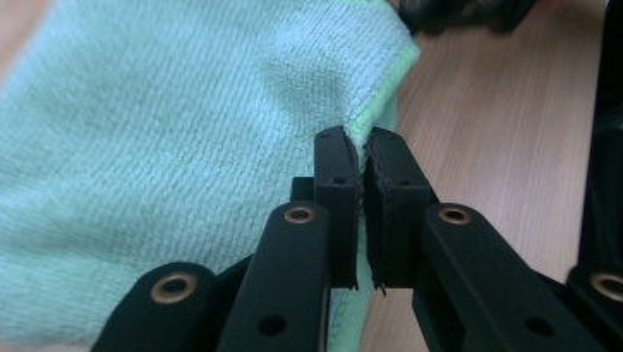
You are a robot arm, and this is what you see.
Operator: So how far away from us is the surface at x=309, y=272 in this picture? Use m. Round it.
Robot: 0.06 m.
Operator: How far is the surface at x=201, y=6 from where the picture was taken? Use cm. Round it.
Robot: 13 cm.
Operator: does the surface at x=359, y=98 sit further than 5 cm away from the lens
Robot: Yep.
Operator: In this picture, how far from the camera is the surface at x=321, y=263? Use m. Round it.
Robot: 0.06 m.
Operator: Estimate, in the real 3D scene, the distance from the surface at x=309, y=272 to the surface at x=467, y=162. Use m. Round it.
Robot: 0.11 m.
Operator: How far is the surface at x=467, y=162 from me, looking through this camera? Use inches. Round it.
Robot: 6 in.
